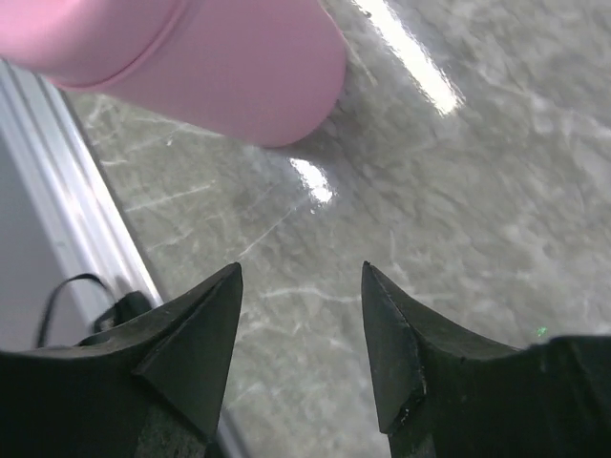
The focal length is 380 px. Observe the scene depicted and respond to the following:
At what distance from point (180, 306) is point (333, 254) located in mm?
162

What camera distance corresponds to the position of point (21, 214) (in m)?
0.385

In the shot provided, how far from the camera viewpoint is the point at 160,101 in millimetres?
161

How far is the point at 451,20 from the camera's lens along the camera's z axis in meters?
0.222

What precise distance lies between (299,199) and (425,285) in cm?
10.1

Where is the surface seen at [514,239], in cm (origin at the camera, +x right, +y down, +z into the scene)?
(11.4, 0.7, 21.2)

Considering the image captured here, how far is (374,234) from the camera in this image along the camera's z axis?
9.58 inches

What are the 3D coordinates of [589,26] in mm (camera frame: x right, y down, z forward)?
(146, -106, 196)

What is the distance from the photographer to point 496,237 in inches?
8.49

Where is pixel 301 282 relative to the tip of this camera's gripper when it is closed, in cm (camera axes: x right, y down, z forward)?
(-0.3, 2.1, 11.5)

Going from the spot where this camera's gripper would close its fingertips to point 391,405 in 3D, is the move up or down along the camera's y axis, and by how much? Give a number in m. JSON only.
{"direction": "down", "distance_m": 0.024}

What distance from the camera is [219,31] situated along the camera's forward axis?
0.140m

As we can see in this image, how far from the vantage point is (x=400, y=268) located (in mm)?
237

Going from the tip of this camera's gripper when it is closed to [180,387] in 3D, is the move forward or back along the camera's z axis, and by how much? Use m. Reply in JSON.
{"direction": "back", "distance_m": 0.065}

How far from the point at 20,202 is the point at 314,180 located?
0.330 meters

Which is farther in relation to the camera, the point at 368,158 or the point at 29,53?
the point at 368,158

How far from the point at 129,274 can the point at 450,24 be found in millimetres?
311

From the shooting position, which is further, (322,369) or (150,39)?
(322,369)

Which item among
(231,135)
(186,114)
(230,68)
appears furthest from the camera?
(231,135)

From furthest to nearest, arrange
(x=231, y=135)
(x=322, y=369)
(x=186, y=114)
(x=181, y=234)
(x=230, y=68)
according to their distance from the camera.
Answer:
(x=181, y=234) > (x=322, y=369) > (x=231, y=135) > (x=186, y=114) > (x=230, y=68)

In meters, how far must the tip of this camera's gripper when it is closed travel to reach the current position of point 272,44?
0.103

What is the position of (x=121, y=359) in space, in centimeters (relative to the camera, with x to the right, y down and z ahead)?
(-3.1, 2.2, 6.1)

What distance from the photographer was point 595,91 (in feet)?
0.642

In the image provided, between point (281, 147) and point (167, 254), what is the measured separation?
0.437 feet

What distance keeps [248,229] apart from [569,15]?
23.2 cm

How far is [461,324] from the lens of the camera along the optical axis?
0.735ft

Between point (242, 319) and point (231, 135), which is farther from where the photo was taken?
point (242, 319)
